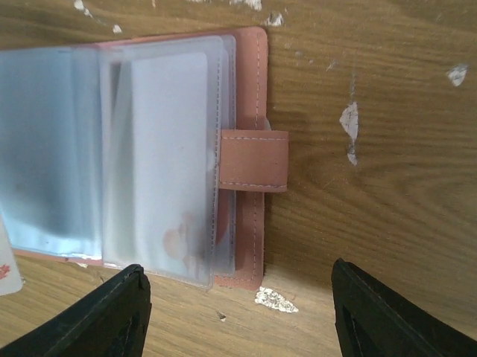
[request] In end-effector terms, how much left/right and up/down until the tool tip points at the card near (10,279)?
[reply] 3.5 in left and 0.4 in down, then it's aligned.
[request] Along the direction of approach, how far does the card near (10,279) lie ahead of the tips?
[reply] The card near (10,279): 0.4 in.
